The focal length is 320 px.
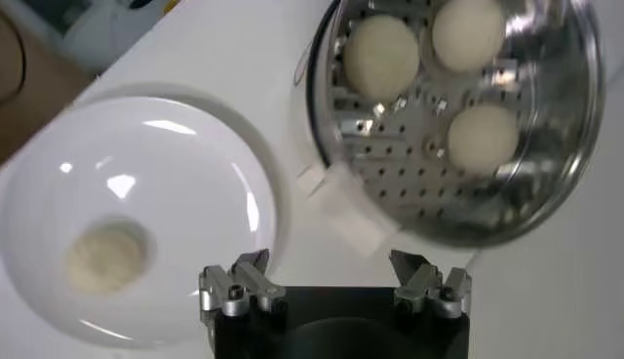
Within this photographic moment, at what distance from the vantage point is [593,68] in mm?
319

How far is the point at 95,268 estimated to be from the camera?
1.252 feet

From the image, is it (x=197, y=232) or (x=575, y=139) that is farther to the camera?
(x=197, y=232)

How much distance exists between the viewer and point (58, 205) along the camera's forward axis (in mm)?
394

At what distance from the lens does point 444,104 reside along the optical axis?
14.00 inches

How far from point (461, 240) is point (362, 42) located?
0.682 feet

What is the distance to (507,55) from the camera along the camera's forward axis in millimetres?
372

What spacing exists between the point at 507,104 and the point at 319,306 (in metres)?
0.354

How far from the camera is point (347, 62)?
0.308 metres

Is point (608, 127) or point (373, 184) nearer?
point (373, 184)

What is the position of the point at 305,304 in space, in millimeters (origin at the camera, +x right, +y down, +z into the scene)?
(-5, 59, 151)

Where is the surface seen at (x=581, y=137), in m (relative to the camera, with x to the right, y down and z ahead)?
(0.273, -0.045, 0.325)

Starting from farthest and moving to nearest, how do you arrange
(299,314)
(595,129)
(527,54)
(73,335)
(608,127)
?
1. (608,127)
2. (73,335)
3. (527,54)
4. (595,129)
5. (299,314)

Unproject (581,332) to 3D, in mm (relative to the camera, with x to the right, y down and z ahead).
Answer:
(488, 277, 582)

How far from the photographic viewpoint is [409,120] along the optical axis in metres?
0.347

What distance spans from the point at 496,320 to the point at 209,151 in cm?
53.1

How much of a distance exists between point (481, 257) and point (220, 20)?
0.544 metres

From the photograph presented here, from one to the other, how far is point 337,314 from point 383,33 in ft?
0.827

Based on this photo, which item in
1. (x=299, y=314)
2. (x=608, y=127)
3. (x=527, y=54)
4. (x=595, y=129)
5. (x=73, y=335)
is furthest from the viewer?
(x=608, y=127)

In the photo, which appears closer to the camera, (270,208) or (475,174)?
(475,174)

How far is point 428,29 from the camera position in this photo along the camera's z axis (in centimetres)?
34.7

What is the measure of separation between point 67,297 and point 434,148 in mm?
489

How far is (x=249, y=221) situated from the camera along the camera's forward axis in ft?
1.461
